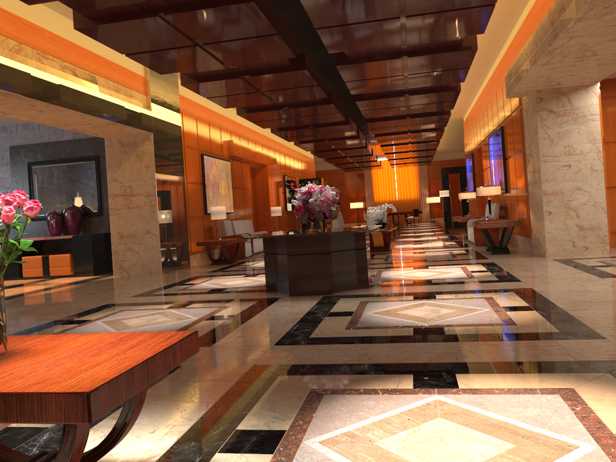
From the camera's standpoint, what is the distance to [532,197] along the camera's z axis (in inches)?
369

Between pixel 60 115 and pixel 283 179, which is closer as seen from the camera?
pixel 60 115

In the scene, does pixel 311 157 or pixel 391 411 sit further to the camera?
pixel 311 157

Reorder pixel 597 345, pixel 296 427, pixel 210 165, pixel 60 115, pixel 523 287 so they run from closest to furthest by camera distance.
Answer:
pixel 296 427
pixel 597 345
pixel 523 287
pixel 60 115
pixel 210 165

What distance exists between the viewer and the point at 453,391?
2739mm

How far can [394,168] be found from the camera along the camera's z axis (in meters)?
33.4

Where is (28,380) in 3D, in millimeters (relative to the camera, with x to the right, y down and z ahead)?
(-811, 496, 1546)

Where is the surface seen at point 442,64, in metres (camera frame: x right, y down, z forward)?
(2.21, -2.39, 8.76)

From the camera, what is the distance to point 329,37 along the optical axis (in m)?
7.06

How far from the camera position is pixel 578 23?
550 centimetres

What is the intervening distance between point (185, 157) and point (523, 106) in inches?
276

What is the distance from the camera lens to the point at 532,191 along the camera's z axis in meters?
9.34

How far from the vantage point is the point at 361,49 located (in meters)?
8.00

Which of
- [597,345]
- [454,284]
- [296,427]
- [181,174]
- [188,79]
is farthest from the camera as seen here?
[181,174]

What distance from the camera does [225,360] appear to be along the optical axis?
367cm

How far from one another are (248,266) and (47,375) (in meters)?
9.27

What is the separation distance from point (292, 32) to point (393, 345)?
6947mm

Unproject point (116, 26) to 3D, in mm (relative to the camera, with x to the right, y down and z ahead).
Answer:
(-2217, -2116, 6167)

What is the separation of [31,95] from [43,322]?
3.14m

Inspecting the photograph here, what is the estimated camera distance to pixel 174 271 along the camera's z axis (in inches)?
425

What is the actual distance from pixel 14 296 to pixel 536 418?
810cm

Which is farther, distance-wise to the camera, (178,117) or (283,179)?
(283,179)

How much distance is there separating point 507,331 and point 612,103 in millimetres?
7351
